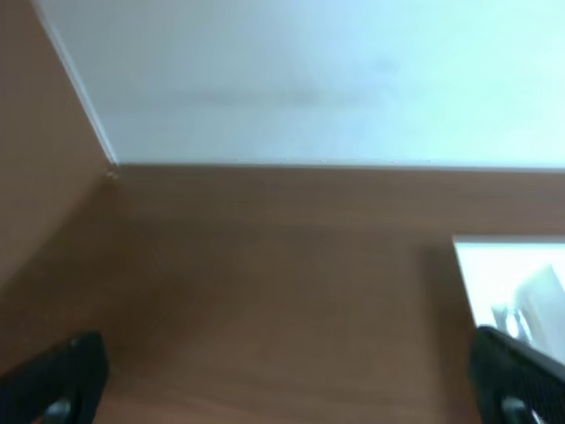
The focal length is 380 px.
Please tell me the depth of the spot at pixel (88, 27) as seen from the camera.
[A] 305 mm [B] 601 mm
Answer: [B]
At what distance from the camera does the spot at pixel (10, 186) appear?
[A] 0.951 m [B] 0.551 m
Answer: [B]
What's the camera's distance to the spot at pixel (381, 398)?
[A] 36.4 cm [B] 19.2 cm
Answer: [A]
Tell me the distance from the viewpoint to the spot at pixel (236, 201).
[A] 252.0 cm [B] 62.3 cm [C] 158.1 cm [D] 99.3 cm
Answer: [B]
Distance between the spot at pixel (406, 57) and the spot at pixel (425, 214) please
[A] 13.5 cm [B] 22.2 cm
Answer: [B]
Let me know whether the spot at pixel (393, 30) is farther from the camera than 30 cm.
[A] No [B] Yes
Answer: [B]
